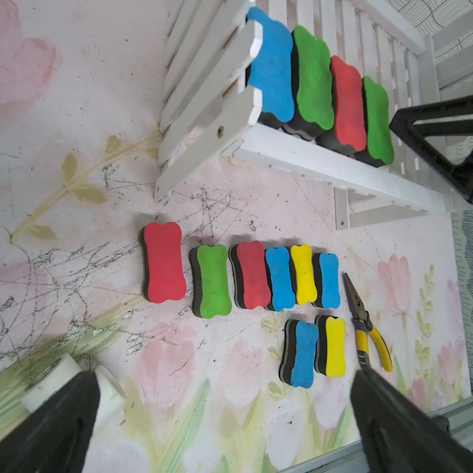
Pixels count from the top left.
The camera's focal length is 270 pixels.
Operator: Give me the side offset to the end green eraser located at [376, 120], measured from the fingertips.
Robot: 13.0 cm right
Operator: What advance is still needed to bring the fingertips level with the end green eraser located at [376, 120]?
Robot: 18.4 cm
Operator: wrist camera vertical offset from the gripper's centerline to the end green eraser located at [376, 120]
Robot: 6.5 cm up
